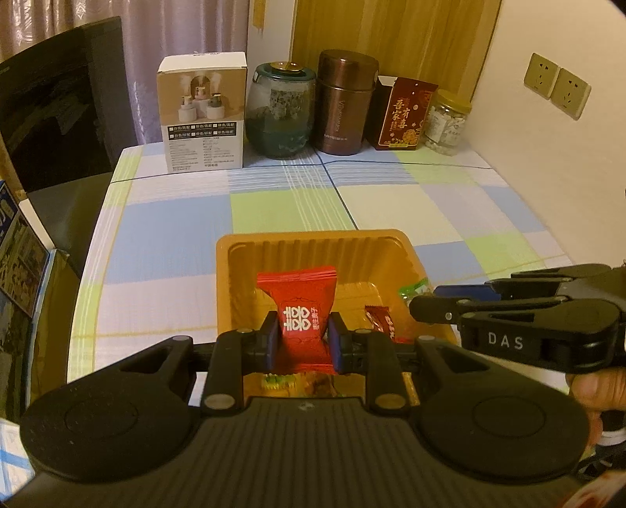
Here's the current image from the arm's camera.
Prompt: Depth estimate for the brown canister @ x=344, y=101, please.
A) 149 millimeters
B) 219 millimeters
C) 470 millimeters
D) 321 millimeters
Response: C)

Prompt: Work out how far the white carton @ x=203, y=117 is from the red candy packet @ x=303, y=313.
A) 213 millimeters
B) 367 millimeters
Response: B)

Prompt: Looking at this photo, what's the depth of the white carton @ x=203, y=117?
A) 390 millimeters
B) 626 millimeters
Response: A)

